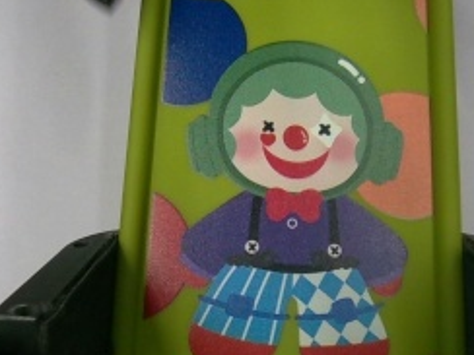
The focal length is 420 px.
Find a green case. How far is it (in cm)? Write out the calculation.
Location: (290, 307)
Opposite edges: (121, 223), (459, 223)
Apparent size = 459 - 121 = 338 px
Physical size ≈ 6.6 cm
Depth = focal length · physical size / apparent size = 420 · 6.6 / 338 = 8.2 cm
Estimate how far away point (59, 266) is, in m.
0.073
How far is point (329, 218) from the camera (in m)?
0.082
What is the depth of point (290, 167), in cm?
8.3
